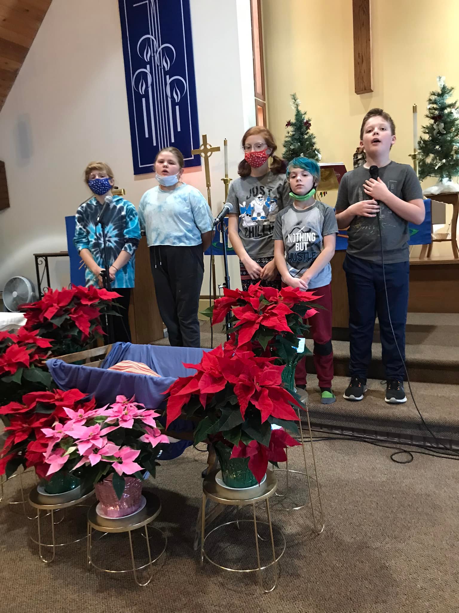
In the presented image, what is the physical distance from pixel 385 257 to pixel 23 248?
4825 millimetres

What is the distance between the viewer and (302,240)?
214 centimetres

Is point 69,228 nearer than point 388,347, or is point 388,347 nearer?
point 388,347

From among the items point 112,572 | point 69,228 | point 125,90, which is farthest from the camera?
point 125,90

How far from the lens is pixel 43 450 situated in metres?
1.38

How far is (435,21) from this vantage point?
15.0 feet

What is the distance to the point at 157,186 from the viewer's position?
2617 mm

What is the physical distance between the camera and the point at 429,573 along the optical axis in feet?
4.50

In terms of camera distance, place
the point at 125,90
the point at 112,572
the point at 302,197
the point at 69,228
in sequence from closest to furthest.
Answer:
the point at 112,572 < the point at 302,197 < the point at 69,228 < the point at 125,90

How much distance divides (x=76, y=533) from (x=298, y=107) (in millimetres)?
4264

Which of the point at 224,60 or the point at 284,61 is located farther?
the point at 284,61

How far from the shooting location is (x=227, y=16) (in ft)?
13.9

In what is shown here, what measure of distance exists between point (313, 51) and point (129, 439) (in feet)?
16.4

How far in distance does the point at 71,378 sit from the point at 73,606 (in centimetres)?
66

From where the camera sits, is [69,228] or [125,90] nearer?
[69,228]

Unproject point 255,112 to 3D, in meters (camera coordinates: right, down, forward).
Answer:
(0.25, -1.83, 4.47)

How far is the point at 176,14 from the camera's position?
4.46m

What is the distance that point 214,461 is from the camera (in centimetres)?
159

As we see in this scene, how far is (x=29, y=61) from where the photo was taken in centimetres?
539

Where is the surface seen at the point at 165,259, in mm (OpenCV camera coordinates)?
(-350, -257, 2580)

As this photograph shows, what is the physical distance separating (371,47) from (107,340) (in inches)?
163

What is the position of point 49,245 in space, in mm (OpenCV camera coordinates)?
(-2117, -717, 5574)

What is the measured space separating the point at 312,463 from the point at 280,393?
104 cm
